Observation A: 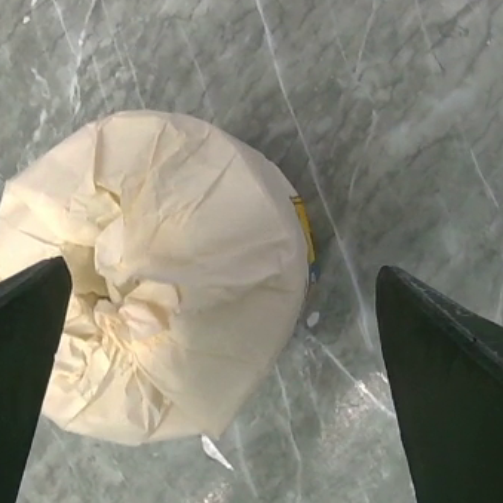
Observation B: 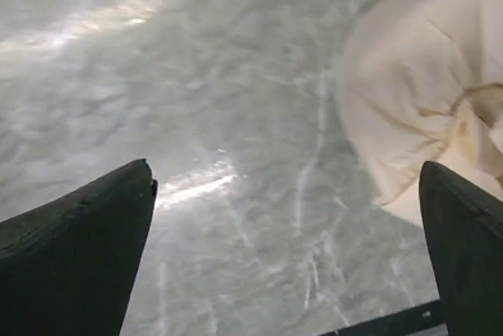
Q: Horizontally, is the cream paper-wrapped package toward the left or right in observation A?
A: left
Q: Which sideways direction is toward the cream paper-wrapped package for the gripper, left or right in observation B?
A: right
